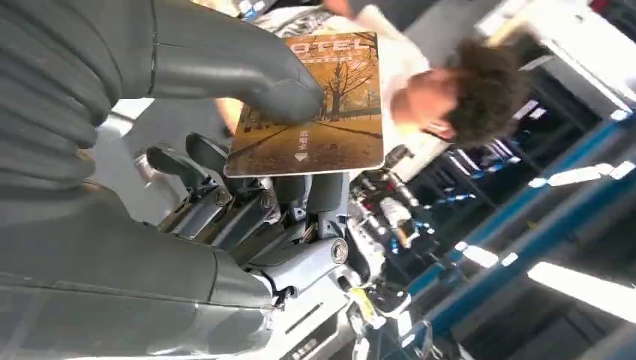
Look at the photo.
(1) Relative to the camera, is the spot at column 124, row 175 farther off than the spot at column 382, row 314? (yes/no)
Solution: no
(2) I need to know if the spot at column 403, row 300 is closer than 0.8 m to the camera. (yes/no)
Solution: no
(3) Can you tell how far the spot at column 379, row 273 is from the camera? (Unit: metres)
Solution: 2.07
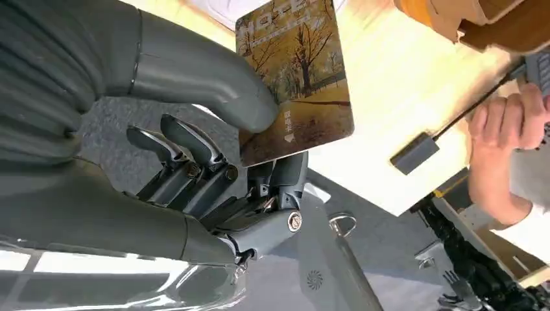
(4) Relative to the camera, is the spot at column 440, row 121 farther off than the spot at column 307, row 280? (yes/no)
Solution: no
(5) I need to know if the spot at column 535, row 271 is closer than 4 m to the camera. (yes/no)
Solution: yes
(6) Can you tell how far the spot at column 477, row 284 is from the camera? (Unit: metres)
Solution: 1.64
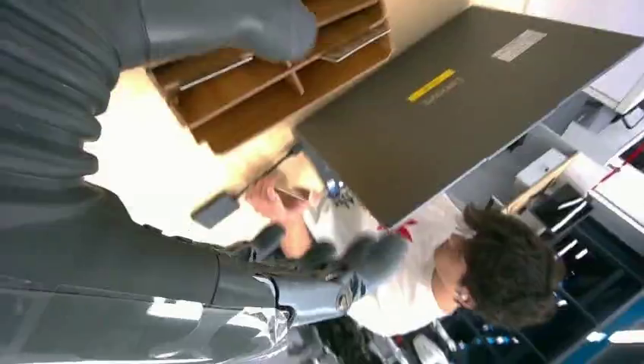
(7) Relative to the camera, is the box at column 251, row 84 farther off than the small tan card at column 292, row 194? (yes/no)
Solution: no
(8) I need to know if the spot at column 471, row 27 is closer than 1.3 m to the camera. (yes/no)
Solution: yes
(9) Can you tell how far the spot at column 110, row 123 is from the camera? (Unit: metres)
Solution: 0.35
